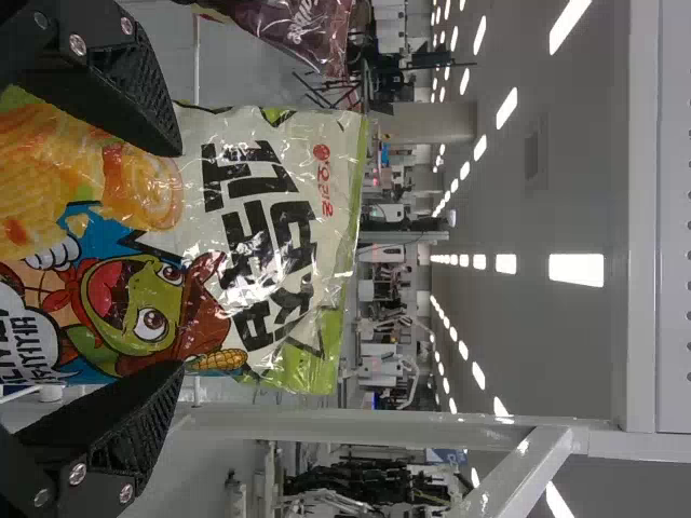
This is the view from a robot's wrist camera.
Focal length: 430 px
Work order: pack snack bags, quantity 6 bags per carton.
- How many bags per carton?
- 6 bags
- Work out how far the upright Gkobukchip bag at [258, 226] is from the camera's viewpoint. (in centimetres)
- From the viewpoint of this photo, the upright Gkobukchip bag at [258, 226] is 21.1 centimeters away.
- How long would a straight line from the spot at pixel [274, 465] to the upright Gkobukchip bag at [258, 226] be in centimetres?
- Taking depth into account, the spot at pixel [274, 465] and the upright Gkobukchip bag at [258, 226] are 352.2 centimeters apart.
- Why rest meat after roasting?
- Resting lets the juices redistribute so the meat stays moist.
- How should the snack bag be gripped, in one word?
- Gently
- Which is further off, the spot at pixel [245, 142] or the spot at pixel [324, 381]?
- Comparing the spot at pixel [245, 142] with the spot at pixel [324, 381], the object at greater depth is the spot at pixel [324, 381].
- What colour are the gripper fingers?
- The gripper fingers are black.
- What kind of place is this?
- It is a large indoor workspace with rows of ceiling lights and equipment.
